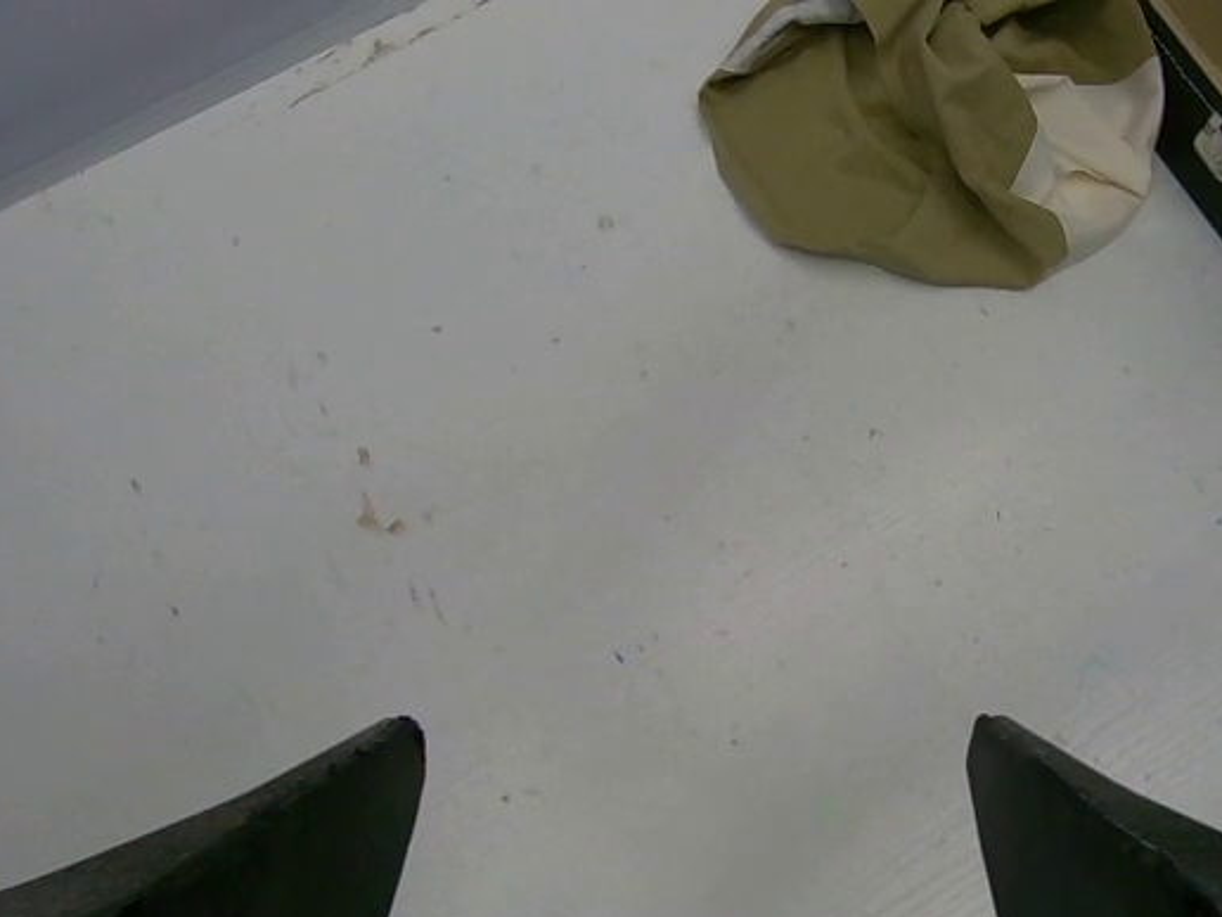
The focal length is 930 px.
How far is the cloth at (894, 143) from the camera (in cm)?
46.9
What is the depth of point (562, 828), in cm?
39.7
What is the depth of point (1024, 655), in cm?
42.2
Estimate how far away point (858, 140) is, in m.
0.463
